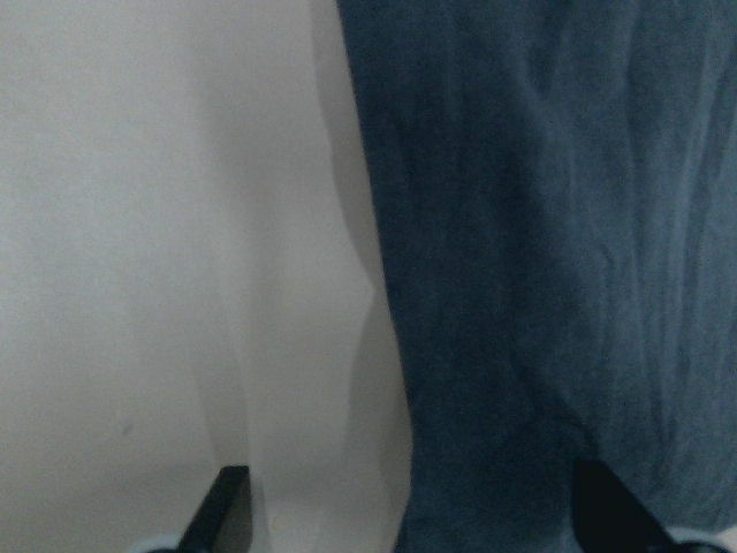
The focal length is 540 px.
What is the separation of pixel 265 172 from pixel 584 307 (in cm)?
10.2

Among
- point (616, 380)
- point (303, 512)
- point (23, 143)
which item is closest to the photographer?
point (23, 143)

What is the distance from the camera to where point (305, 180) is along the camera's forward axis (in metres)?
0.144

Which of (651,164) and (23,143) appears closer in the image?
(23,143)

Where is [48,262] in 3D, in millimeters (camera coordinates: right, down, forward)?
(-75, -4, 125)

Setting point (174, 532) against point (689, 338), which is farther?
point (689, 338)

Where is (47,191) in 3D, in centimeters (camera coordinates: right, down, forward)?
(-7.5, -2.0, 12.4)

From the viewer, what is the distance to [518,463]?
0.527 feet

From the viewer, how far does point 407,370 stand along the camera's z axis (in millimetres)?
157

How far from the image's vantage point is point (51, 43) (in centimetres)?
12.3

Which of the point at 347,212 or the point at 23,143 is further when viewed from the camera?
the point at 347,212

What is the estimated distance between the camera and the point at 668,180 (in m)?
0.172

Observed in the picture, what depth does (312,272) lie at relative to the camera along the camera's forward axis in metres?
0.147

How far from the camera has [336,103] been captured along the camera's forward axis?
5.66 inches

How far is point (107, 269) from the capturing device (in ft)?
0.425

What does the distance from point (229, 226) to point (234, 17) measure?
2.04 inches

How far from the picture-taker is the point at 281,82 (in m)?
0.138

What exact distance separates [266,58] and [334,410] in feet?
0.312

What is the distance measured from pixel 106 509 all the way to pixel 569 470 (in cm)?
13.1

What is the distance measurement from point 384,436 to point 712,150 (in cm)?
14.2

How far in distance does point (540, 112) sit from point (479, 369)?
0.252 feet

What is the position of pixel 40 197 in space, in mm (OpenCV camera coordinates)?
(-76, -19, 124)

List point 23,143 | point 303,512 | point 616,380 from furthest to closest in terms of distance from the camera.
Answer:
point 616,380 > point 303,512 > point 23,143
